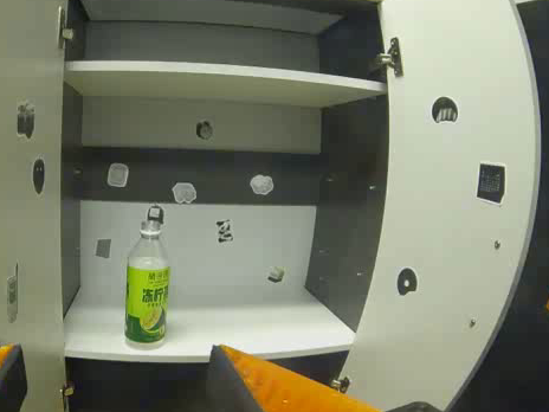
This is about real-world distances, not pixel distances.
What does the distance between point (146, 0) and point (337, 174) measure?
1.600ft

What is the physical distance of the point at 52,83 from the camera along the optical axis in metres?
0.337

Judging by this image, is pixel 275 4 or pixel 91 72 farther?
pixel 275 4

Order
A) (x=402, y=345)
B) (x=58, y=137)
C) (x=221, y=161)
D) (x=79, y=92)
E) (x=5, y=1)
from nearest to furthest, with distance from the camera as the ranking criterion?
1. (x=5, y=1)
2. (x=58, y=137)
3. (x=402, y=345)
4. (x=79, y=92)
5. (x=221, y=161)

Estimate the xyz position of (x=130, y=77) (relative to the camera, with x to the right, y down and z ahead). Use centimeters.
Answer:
(-18.9, -20.6, 47.1)

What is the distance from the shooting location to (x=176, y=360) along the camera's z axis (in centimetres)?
49.3

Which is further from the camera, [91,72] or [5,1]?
[91,72]

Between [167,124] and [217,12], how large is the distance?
26.5cm

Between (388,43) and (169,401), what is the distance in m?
0.769

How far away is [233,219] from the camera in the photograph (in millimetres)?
757

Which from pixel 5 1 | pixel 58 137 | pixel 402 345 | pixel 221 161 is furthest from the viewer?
pixel 221 161

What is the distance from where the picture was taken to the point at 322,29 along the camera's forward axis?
27.61 inches

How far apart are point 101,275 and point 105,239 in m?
0.085

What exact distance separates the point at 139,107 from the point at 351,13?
1.467 feet

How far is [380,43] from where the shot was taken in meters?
0.526

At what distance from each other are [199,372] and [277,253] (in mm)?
327

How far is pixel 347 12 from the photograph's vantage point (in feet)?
1.846

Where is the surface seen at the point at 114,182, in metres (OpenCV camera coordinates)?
(-0.299, -0.049, 0.662)

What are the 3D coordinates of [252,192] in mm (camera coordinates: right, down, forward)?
(-44, -31, 763)

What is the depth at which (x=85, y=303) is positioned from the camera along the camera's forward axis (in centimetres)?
61.0

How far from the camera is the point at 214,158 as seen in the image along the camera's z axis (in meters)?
0.728

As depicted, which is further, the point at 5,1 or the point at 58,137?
the point at 58,137

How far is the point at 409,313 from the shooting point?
462 millimetres
